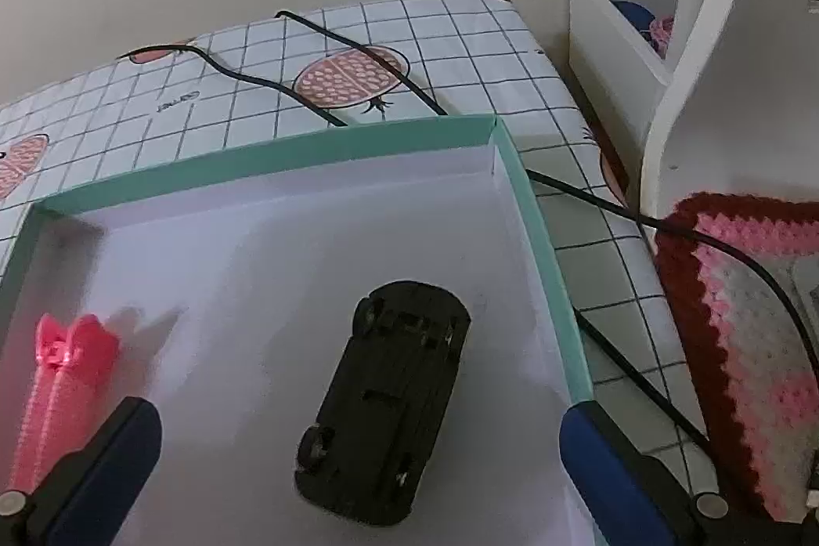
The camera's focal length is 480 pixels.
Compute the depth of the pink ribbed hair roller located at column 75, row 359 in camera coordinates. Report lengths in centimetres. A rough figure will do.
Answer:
16 centimetres
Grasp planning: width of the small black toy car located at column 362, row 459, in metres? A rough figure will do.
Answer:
0.03 metres
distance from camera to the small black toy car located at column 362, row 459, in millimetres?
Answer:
122 millimetres
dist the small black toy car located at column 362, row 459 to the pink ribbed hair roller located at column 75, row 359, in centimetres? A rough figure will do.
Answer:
12 centimetres
